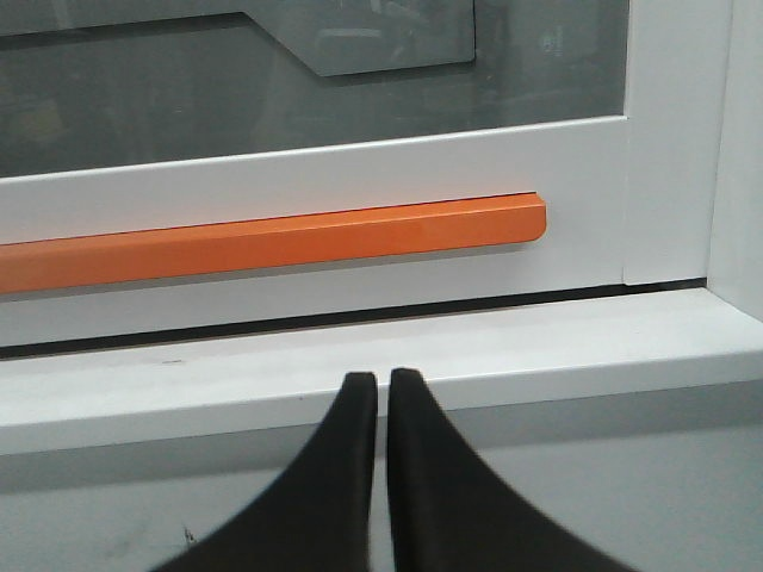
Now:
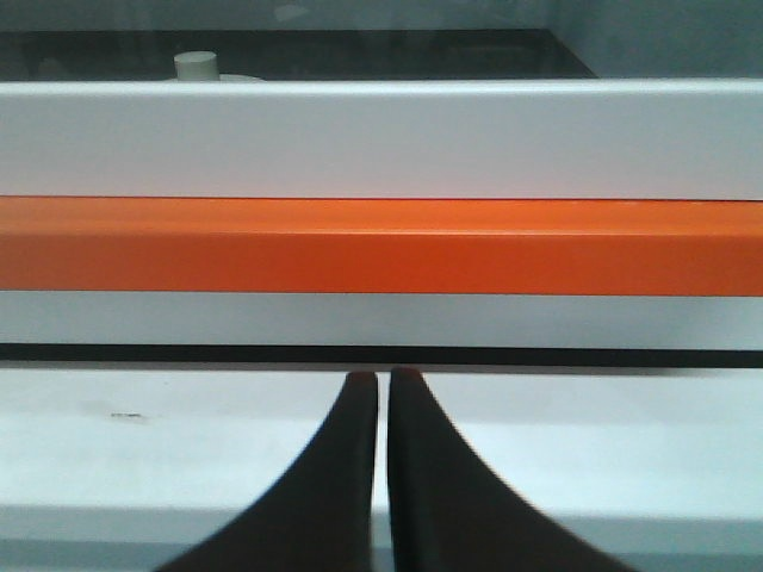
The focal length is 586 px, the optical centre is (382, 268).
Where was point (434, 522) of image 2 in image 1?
on the gripper
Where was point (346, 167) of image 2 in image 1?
[272, 193]
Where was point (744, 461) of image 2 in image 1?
[529, 341]
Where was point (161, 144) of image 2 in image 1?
[162, 190]
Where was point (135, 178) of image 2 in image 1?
[146, 212]
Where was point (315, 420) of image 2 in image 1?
[267, 354]
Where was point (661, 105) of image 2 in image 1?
[441, 140]
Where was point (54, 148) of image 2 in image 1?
[97, 199]
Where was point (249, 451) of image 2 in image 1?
[226, 373]
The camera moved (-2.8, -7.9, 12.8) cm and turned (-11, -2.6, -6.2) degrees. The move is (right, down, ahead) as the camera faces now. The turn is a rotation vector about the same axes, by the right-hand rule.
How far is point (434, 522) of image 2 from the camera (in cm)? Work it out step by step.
Match in image 1: it moves with the camera, so can't triangulate
Depth by eye ≈ 6.7 cm
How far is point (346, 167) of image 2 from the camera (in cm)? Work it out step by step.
Match in image 1: (272, 193)
Lens distortion: small
Corrected for the turn = (272, 193) rotated by (11, 2.6, 6.2) degrees = (310, 65)
Shift in y = 65 - 167 = -102 px
Pixels from centre = 65 - 268 = -203 px
Depth = (focal length · move down - pixels from centre · move ahead) / shift = (586 · (-7.9) - (-203) · 12.8) / (-102) = (-4629.4 - (-2598.4)) / (-102) = -2031 / (-102) = 19.9 cm
